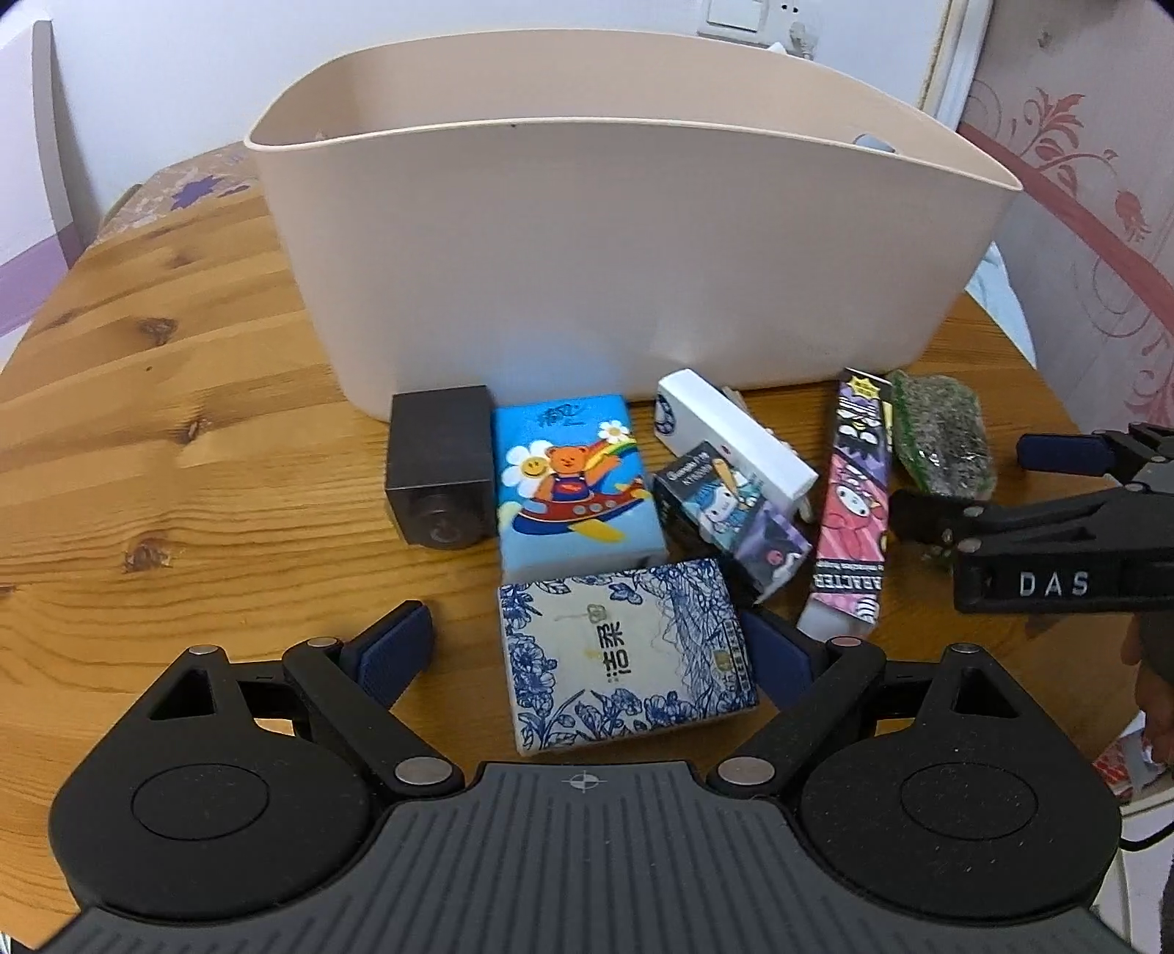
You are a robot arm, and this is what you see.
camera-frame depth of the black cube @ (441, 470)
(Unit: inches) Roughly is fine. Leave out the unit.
6
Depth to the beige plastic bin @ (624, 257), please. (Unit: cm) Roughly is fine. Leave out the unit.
14
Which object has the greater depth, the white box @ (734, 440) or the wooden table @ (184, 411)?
wooden table
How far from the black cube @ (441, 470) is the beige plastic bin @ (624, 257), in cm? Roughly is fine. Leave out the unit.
8
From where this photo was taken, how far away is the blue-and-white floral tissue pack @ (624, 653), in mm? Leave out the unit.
135
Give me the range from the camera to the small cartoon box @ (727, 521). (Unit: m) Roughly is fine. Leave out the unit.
0.16
